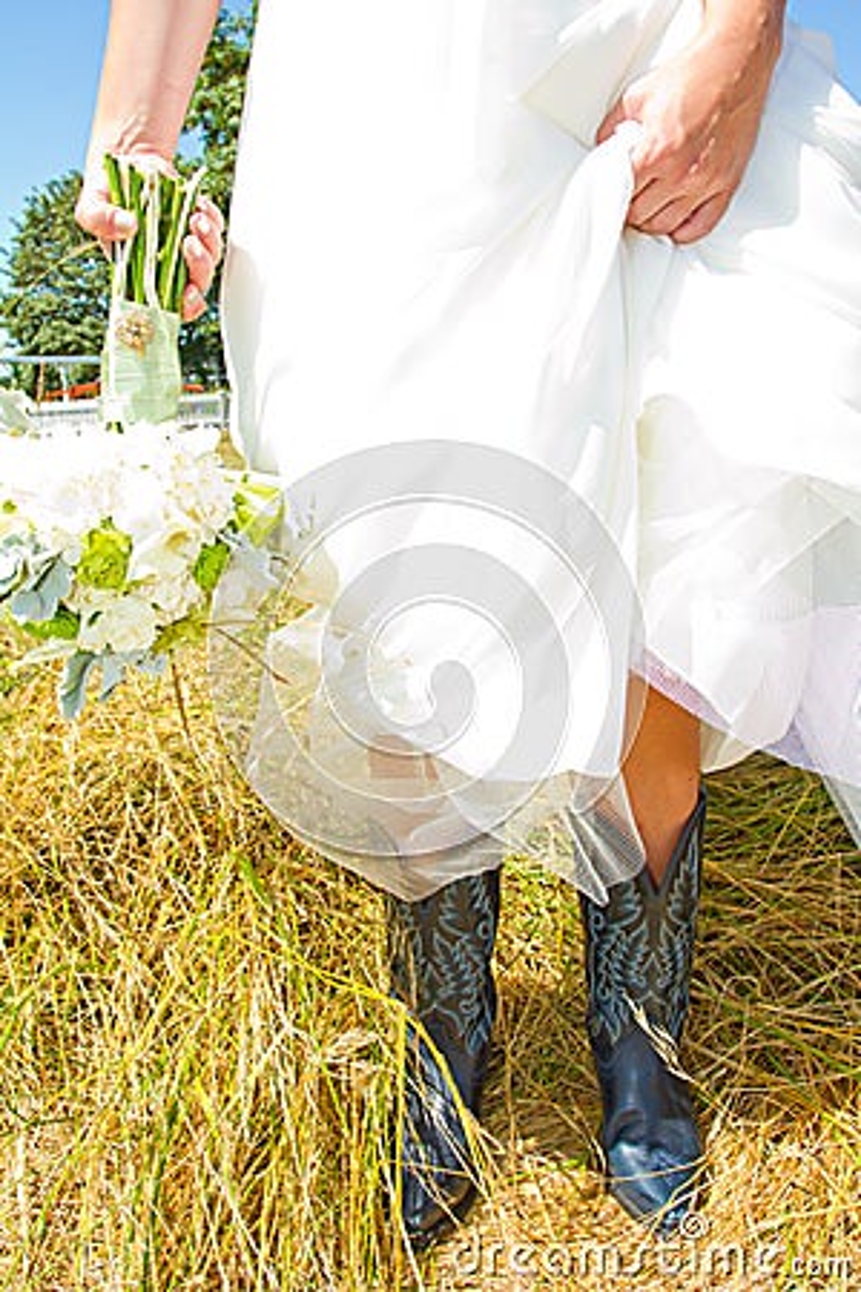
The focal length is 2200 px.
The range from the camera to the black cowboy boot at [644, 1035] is 174 cm.
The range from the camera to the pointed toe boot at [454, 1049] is 176 cm.
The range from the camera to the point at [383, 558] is 154 cm.
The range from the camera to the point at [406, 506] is 153 cm.
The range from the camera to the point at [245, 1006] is 181 cm.
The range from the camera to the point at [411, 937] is 175 cm.
